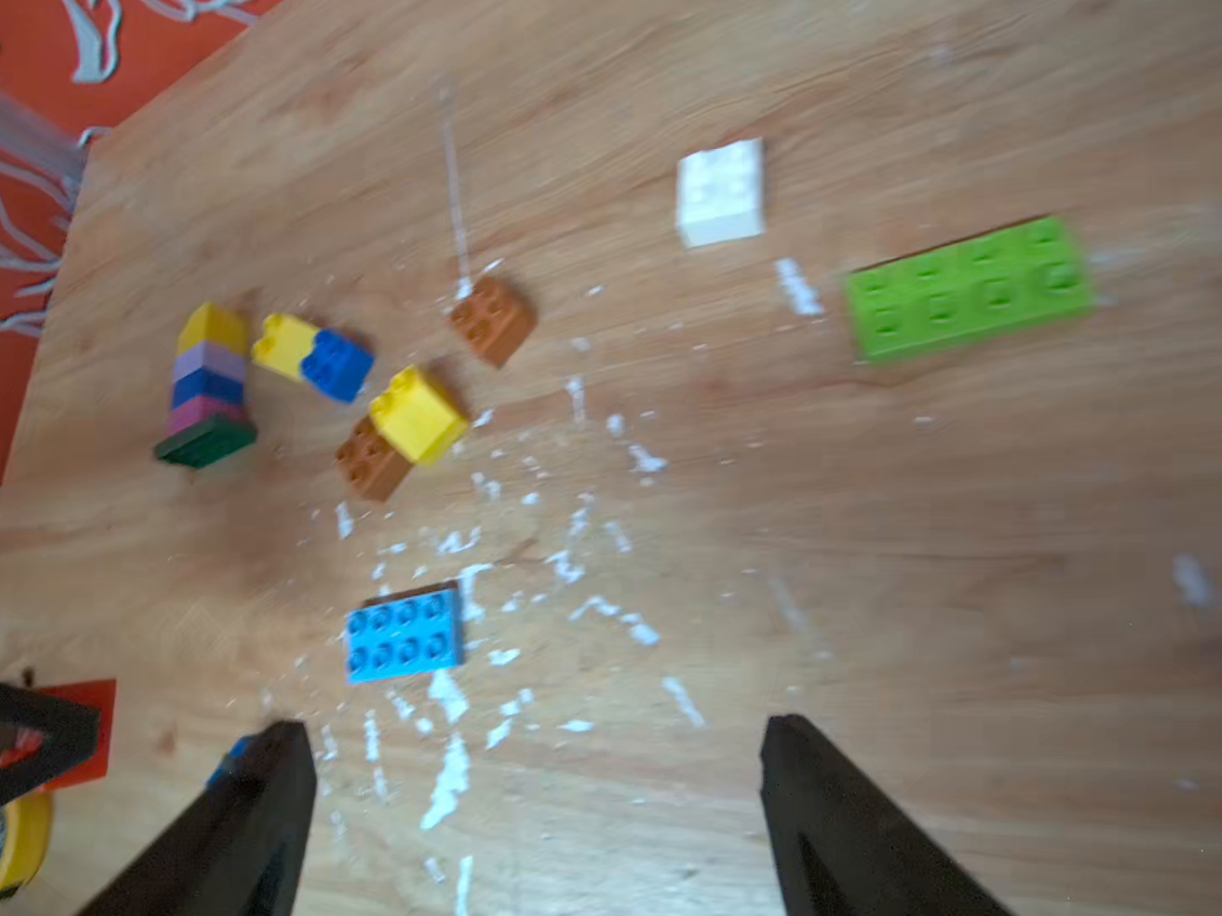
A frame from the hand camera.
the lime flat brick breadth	3.4cm.
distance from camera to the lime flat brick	19.3cm.
